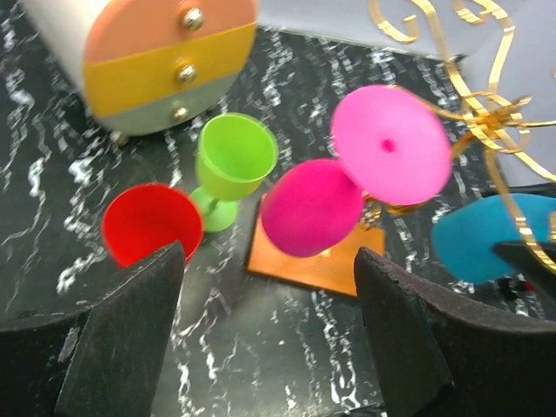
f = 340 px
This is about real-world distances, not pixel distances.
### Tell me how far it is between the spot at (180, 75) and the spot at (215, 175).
15.0cm

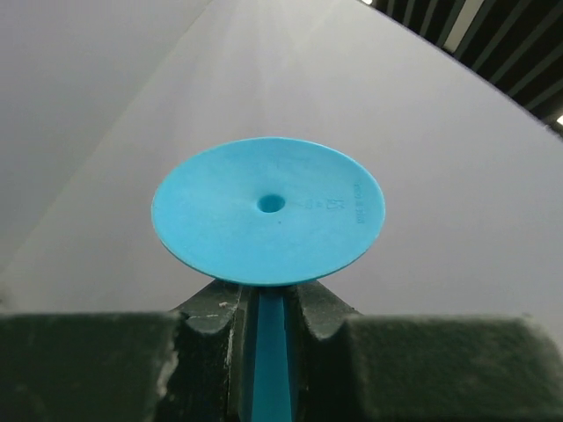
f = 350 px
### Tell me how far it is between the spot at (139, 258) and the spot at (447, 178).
60.2cm

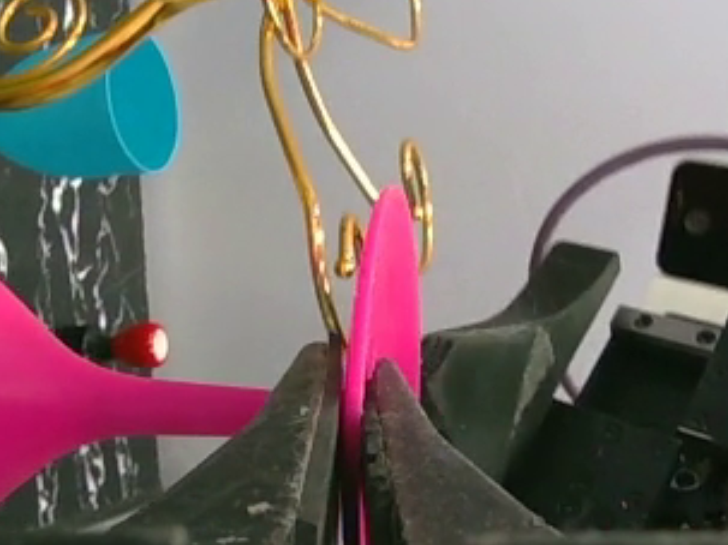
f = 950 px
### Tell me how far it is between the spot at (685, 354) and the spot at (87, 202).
59.1cm

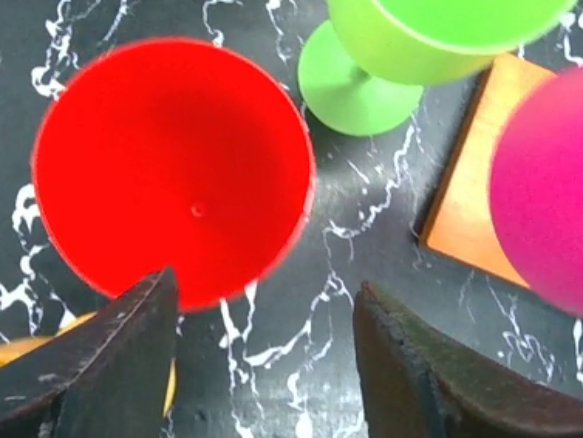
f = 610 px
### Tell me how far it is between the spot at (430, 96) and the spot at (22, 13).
24.2cm

